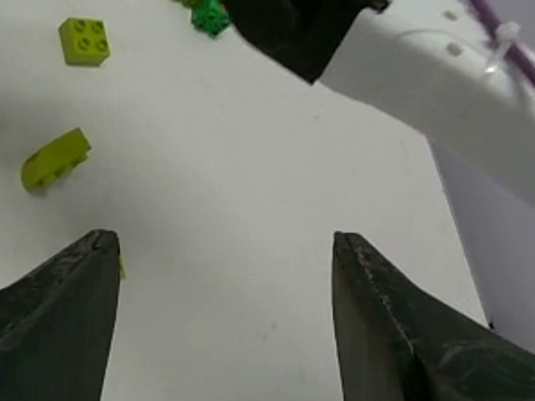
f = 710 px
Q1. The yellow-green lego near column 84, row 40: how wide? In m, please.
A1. Best guess: 0.037 m.

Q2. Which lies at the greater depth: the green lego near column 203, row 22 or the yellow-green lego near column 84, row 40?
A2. I'd go with the green lego.

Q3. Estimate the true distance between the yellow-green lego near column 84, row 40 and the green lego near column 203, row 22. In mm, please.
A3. Close to 143 mm.

